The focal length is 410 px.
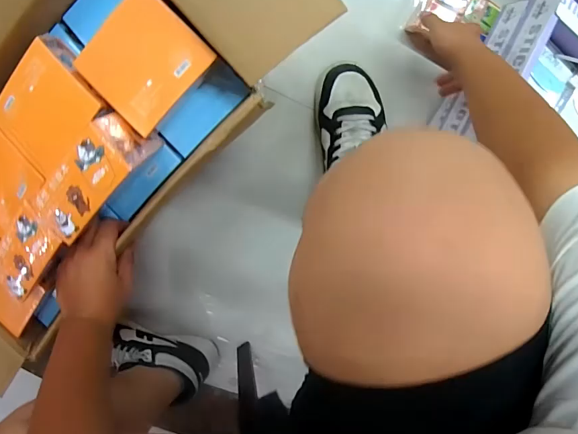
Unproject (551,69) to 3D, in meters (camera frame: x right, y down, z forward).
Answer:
(0.378, -0.224, 0.493)

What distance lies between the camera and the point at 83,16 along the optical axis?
1.375 feet

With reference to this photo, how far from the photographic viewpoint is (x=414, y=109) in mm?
676

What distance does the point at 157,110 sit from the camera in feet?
1.348

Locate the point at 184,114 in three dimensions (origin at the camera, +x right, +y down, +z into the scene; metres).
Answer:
(-0.126, -0.119, 0.468)

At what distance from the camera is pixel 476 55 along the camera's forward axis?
1.276ft

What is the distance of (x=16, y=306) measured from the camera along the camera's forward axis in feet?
1.551

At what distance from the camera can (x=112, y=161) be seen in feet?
1.177

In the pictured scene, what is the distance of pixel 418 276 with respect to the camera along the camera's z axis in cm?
17.9

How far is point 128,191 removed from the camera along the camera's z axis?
0.495 metres

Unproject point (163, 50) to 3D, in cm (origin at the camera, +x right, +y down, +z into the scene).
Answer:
(-13.4, -16.6, 38.4)

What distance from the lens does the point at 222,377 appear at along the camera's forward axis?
78.8cm
